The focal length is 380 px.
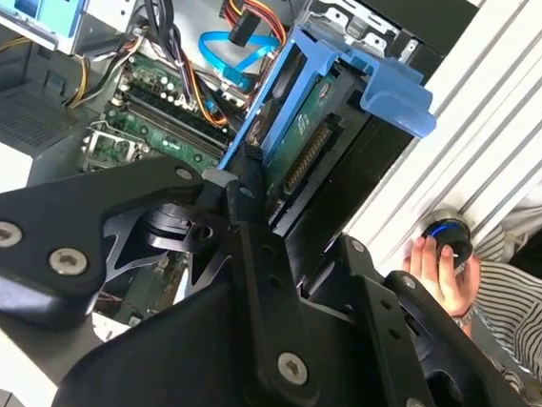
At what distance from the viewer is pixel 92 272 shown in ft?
0.217

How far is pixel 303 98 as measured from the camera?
0.145 meters

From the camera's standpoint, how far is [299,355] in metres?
0.067

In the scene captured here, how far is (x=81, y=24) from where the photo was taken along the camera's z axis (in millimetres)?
284

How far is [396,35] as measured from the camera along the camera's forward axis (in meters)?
0.278

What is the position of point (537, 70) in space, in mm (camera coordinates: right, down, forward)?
(310, -155, 448)

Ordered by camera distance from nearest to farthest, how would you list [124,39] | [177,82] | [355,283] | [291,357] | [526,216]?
[291,357] < [355,283] < [124,39] < [177,82] < [526,216]

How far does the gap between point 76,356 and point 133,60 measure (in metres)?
0.431

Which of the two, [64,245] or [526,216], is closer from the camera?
[64,245]

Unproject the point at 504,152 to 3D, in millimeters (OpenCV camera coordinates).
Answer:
(300, -65, 494)

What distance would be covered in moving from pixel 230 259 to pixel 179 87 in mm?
391

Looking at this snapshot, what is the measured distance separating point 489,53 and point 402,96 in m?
0.423

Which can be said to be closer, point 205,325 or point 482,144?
point 205,325

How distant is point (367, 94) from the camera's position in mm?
104

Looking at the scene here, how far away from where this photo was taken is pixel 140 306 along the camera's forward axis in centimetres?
44.7

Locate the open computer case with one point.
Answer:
(387, 168)

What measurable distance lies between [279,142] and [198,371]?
10.5cm

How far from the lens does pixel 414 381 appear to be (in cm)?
7.4
